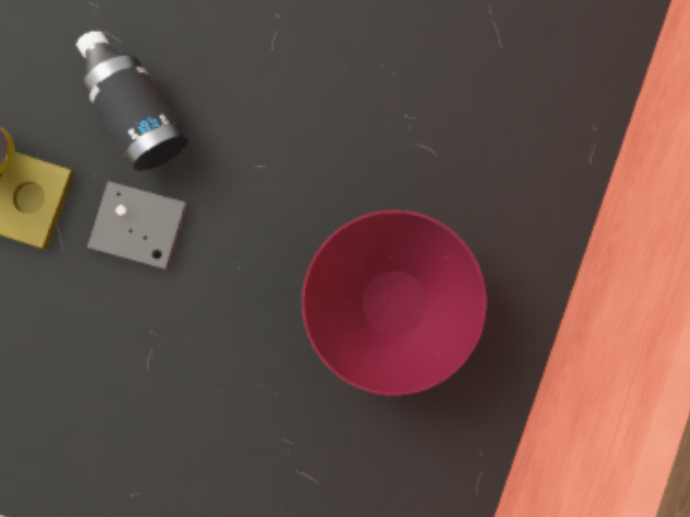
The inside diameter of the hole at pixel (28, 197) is 35 millimetres.
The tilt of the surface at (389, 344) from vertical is 46 deg.
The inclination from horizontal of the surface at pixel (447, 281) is 50 deg.
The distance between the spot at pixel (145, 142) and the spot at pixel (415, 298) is 326 millimetres.
